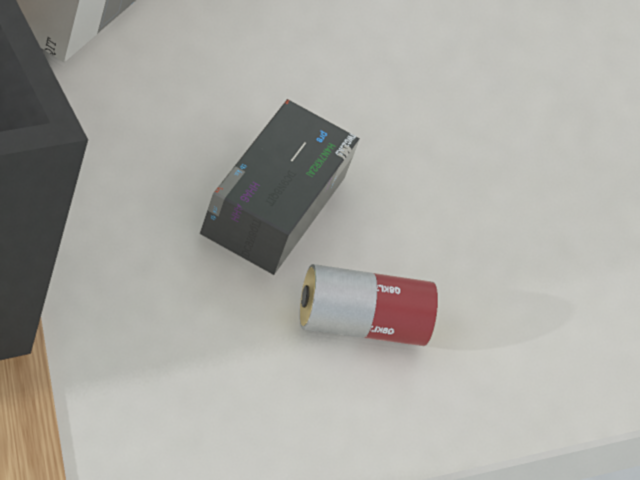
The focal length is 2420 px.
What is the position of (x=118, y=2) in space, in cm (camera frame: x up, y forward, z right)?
(10.1, 102.9, -8.6)

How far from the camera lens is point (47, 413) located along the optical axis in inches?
35.18

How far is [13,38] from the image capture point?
84.5 cm

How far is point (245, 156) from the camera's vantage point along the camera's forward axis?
0.97m

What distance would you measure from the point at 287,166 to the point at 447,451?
134 millimetres

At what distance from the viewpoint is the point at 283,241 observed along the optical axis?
954mm

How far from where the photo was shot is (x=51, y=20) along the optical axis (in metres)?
1.00

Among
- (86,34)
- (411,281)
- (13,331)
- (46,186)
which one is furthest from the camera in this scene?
(86,34)

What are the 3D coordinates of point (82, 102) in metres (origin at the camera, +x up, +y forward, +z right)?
(0.057, 1.005, -0.099)

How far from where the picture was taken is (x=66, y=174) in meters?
0.83

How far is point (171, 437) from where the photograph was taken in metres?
0.90

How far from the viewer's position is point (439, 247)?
1.00 meters

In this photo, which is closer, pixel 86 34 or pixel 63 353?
pixel 63 353

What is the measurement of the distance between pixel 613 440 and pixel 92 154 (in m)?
0.24

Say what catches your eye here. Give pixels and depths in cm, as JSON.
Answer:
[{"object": "box", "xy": [279, 186], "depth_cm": 96.5}]

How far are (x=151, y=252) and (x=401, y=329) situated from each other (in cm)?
10.4

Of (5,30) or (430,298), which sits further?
(430,298)

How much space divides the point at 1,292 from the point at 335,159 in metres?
0.17
